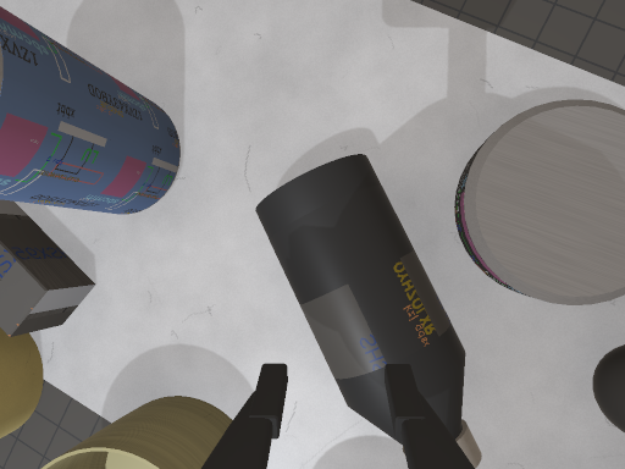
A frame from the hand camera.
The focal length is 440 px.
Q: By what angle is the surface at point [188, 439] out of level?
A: 90 degrees
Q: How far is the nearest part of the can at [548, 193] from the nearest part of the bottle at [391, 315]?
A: 2.3 cm
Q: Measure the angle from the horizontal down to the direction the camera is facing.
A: 80 degrees
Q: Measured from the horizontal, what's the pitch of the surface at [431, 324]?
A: 46 degrees
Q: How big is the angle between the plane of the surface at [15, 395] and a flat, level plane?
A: 88 degrees
